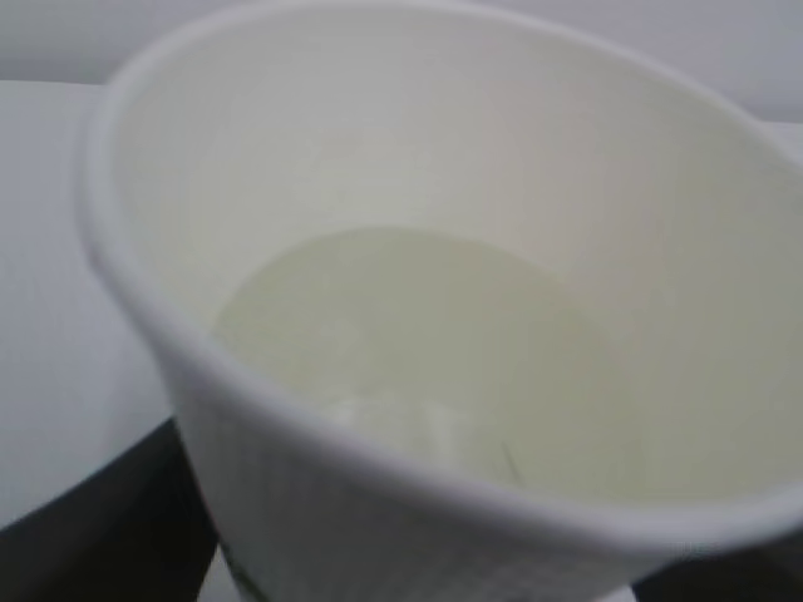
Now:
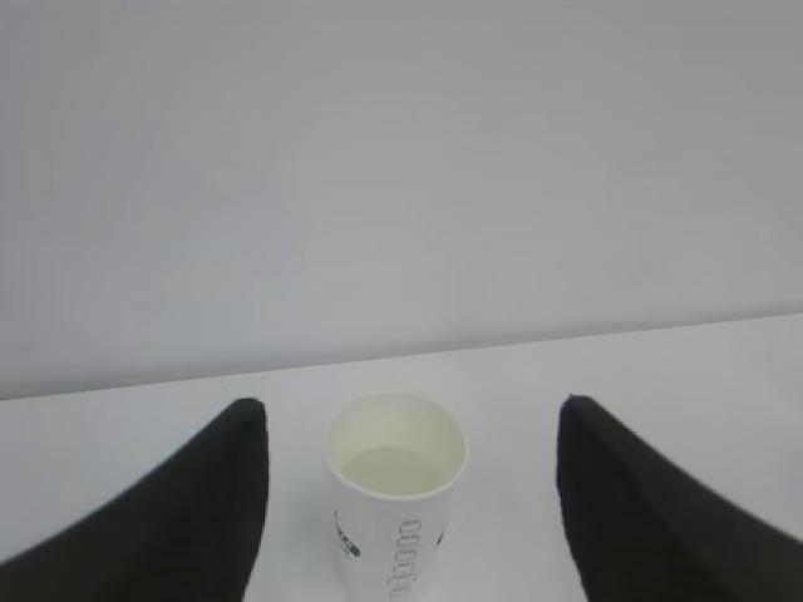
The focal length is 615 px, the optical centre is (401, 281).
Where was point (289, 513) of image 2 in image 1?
[108, 385]
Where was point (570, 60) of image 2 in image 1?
out of view
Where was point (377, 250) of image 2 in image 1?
out of view
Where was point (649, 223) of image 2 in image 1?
out of view
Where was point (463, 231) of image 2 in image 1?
out of view
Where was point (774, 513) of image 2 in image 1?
out of view
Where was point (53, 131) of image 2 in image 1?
out of view
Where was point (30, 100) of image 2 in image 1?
out of view
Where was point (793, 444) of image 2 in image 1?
out of view
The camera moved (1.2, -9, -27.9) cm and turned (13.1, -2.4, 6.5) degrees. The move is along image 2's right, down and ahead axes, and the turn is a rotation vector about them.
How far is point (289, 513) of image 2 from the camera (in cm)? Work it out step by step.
In image 1: (108, 385)
Lens distortion: small
Corrected for the turn = (108, 385) rotated by (-13.1, 2.4, -6.5) degrees = (141, 568)
Shift in x = 141 - 289 = -148 px
Pixels from centre = 141 - 401 = -260 px
Depth = (focal length * move right - pixels from centre * move ahead) / shift = (615 * 1.2 - (-260) * (-27.9)) / (-148) = (738 - 7254) / (-148) = -6516 / (-148) = 44.0 cm
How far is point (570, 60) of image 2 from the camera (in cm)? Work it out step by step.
In image 1: out of view, so can't triangulate
Depth by eye ~ 51.4 cm
